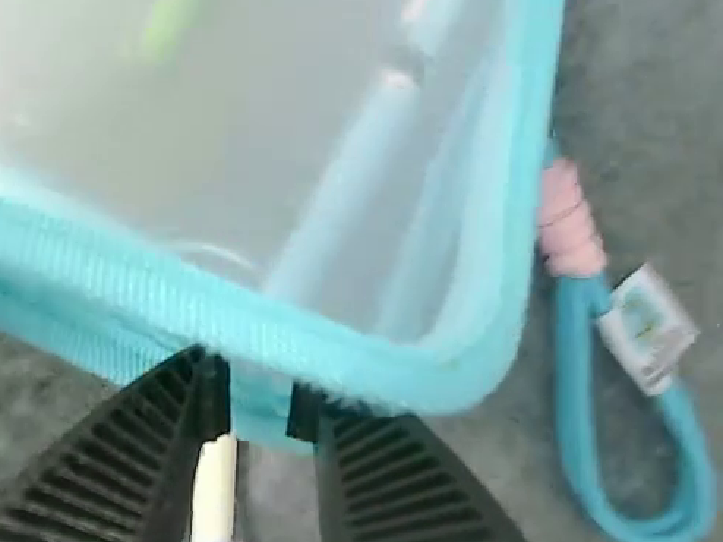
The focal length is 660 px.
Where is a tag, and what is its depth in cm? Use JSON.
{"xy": [647, 330], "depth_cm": 20.6}
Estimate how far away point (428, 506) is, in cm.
8.9
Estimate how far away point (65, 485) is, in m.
0.090
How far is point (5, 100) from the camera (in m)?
0.195
